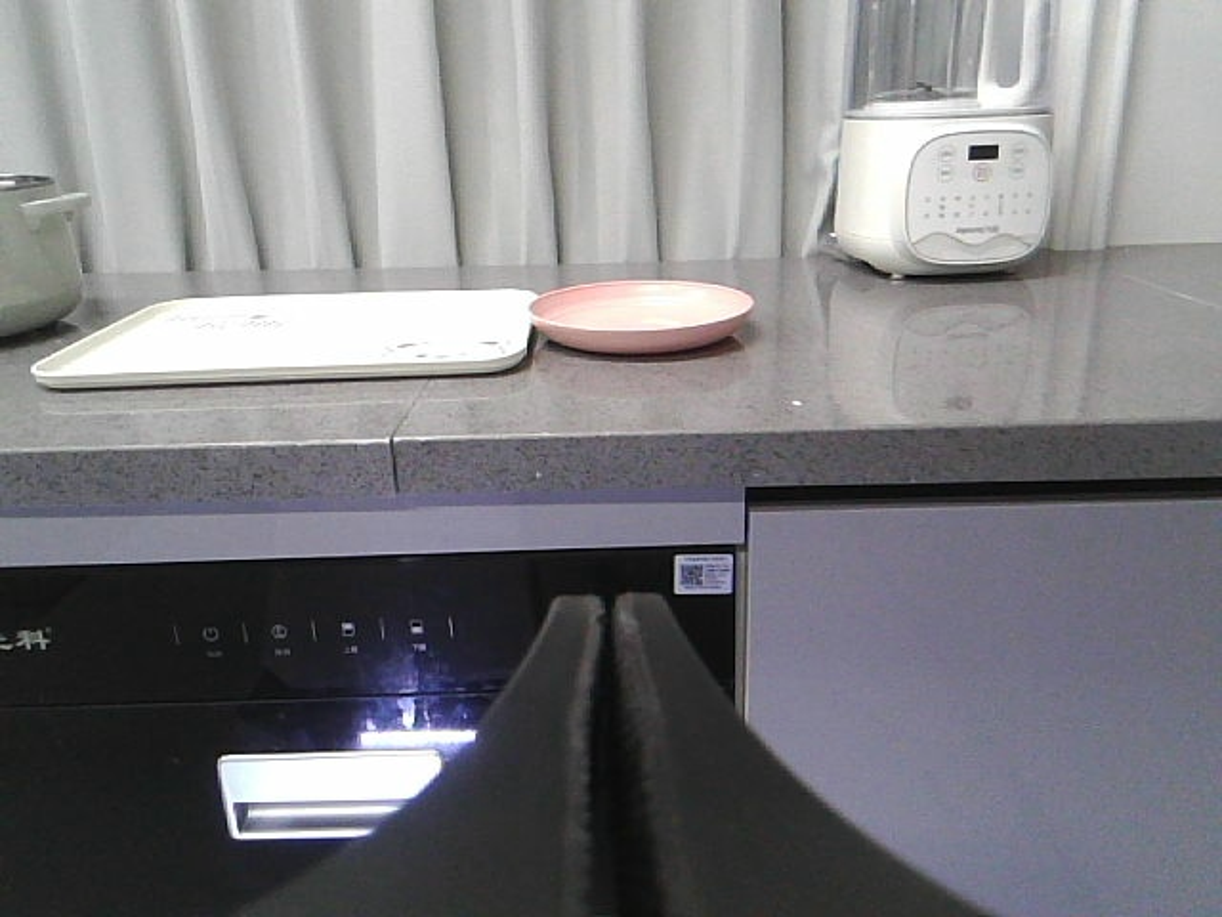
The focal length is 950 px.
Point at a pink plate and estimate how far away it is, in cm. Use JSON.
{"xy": [680, 304], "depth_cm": 89.1}
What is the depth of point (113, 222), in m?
1.202
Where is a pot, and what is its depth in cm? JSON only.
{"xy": [41, 262], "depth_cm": 86.3}
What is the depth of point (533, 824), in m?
0.069
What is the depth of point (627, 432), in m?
0.604
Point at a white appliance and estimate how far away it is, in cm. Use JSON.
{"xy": [944, 191], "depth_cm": 96.9}
